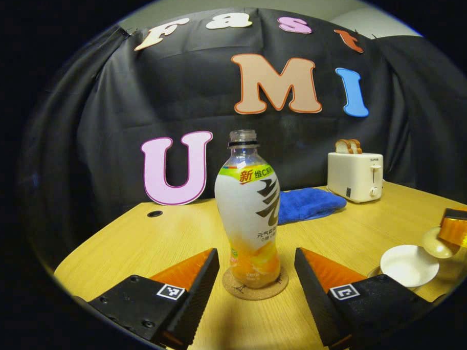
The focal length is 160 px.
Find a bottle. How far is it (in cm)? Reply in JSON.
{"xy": [248, 189], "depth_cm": 11.7}
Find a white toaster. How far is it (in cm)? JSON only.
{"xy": [354, 178], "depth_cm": 40.8}
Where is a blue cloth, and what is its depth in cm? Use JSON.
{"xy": [309, 203], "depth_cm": 39.5}
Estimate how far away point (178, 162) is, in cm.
54.8
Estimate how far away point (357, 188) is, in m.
0.403
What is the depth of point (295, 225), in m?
0.345
